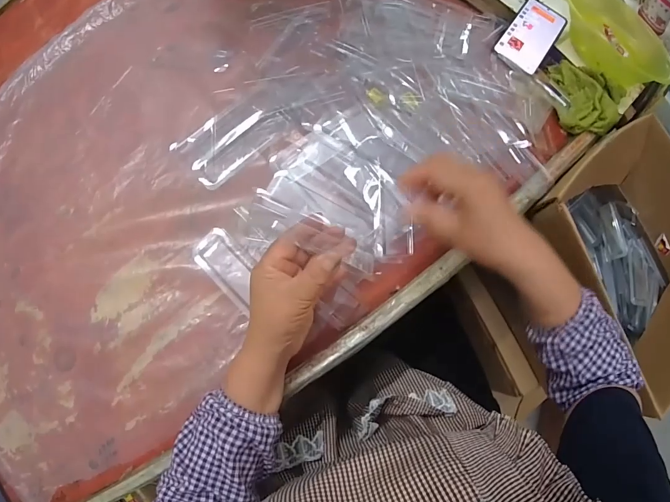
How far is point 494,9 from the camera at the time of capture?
1.694ft

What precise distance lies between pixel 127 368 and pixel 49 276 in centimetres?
18.2

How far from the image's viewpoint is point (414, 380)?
47.0 cm

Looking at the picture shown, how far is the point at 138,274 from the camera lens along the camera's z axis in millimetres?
415

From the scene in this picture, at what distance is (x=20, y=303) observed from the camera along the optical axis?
0.41 metres

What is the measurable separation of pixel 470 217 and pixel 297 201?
20.1 centimetres

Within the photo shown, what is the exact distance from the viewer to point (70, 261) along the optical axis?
418 millimetres

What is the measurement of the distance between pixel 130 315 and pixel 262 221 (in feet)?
0.64

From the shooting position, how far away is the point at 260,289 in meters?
0.33

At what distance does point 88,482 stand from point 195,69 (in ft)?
1.93

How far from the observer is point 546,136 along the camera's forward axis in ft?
1.53

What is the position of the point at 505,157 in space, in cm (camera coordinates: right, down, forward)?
(20.9, -11.4, 42.5)

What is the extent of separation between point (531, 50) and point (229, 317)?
0.59 meters

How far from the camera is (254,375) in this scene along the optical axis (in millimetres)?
318

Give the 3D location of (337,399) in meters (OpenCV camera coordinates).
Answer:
(0.008, 0.208, 0.514)

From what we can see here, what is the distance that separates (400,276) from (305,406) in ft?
0.76

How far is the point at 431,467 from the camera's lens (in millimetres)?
253

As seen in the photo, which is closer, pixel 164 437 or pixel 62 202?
pixel 164 437

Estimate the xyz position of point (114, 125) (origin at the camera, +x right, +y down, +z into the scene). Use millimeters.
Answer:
(-310, -189, 466)
